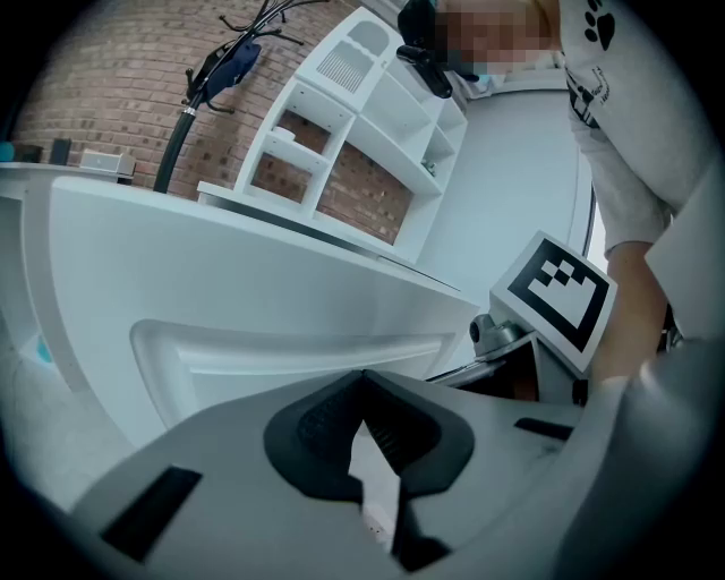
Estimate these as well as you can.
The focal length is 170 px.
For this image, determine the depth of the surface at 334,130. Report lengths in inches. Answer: Around 27.3 inches
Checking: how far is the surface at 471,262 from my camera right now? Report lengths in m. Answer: Around 1.137 meters
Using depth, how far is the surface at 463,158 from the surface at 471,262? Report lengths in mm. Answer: Around 1012 millimeters
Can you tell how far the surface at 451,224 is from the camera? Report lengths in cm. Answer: Around 129.1 centimeters
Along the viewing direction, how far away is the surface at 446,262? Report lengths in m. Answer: Around 1.288 meters
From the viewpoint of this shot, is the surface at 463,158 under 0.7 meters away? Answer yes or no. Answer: No
